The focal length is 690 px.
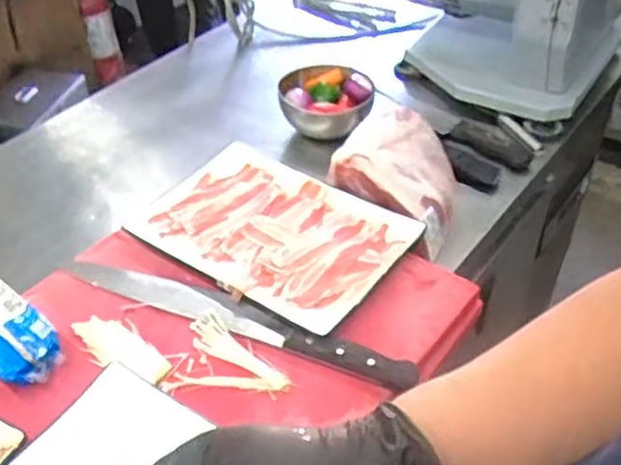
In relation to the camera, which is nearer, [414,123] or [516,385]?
[516,385]

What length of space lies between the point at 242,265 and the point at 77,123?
0.49 metres

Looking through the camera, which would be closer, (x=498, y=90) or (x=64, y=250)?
(x=64, y=250)

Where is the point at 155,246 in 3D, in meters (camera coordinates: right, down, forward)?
(-0.176, 0.016, 0.773)

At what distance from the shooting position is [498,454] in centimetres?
31.9

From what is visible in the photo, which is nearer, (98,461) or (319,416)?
(98,461)

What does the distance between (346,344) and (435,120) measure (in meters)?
0.51

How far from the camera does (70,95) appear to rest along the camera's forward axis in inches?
86.68

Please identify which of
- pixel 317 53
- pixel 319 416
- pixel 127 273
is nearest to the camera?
pixel 319 416

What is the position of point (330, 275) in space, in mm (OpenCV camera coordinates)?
(21, 46, 723)

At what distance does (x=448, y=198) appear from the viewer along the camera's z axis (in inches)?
33.97

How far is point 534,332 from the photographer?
0.37 meters

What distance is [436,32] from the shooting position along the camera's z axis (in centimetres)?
123.0

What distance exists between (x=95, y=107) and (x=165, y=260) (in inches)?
16.11

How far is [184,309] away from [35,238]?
365 mm

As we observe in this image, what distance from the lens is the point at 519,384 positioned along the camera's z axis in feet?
1.10

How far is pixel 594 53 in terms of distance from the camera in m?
1.26

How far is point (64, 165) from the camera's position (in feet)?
3.37

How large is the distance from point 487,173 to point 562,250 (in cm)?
45.0

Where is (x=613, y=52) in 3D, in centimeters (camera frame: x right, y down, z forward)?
(54.8, -32.7, 126.7)

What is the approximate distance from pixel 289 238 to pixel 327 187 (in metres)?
0.09

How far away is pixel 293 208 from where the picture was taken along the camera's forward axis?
814 millimetres

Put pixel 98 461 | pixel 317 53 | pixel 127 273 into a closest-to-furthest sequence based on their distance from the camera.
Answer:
pixel 98 461
pixel 127 273
pixel 317 53
